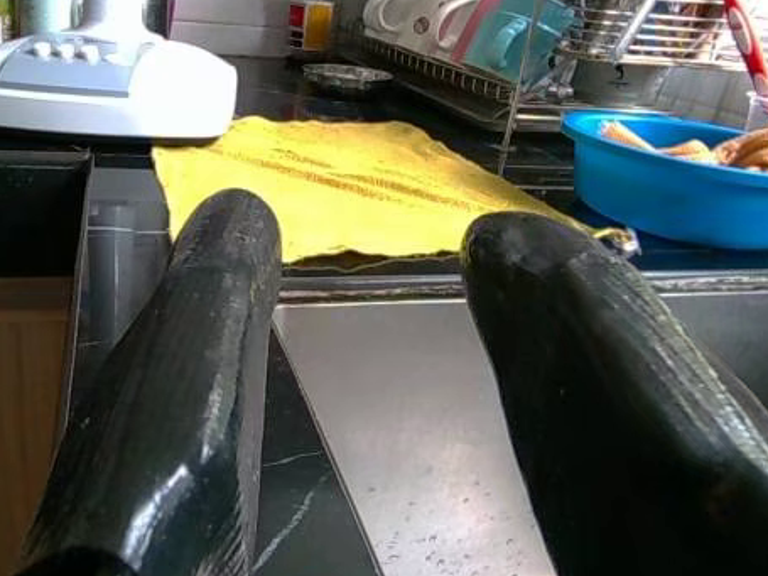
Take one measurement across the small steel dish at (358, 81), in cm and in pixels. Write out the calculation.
Physical size: about 9.2 cm
Edges: (309, 81), (390, 81)
Size in pixels = 390 - 309 = 81 px
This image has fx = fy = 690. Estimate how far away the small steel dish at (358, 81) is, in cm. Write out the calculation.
Depth = focal length * physical size / size in pixels = 690 * 9.2 / 81 = 78.4 cm
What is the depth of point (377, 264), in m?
0.362
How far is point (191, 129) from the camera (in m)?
0.505
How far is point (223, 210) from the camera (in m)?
0.093
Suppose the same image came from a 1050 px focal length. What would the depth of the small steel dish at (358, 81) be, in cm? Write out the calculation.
Depth = focal length * physical size / size in pixels = 1050 * 9.2 / 81 = 119.3 cm
